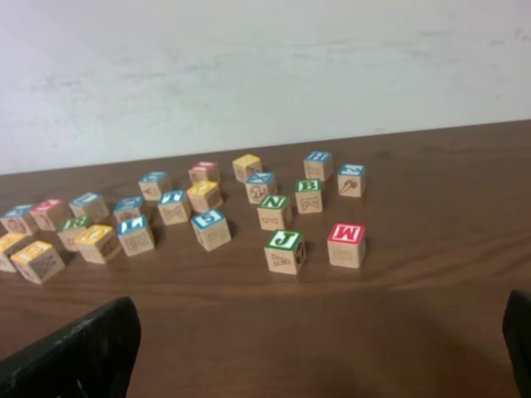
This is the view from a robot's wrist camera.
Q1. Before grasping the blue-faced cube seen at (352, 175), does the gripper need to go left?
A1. no

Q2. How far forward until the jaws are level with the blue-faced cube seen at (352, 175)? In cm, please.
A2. That'd be 33.8 centimetres.

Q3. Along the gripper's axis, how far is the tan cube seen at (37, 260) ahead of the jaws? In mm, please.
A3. I'd say 233 millimetres.

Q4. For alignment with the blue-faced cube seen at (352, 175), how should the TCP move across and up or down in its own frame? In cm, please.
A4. Move 4.3 centimetres right and 8.6 centimetres down.

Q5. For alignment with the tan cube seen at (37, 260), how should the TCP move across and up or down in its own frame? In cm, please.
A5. Move the gripper 28.9 centimetres left and 14.1 centimetres down.

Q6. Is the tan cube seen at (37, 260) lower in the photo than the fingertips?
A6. No.

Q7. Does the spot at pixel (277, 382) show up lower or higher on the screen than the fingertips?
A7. In the 2D image, the spot at pixel (277, 382) appears lower than the fingertips.

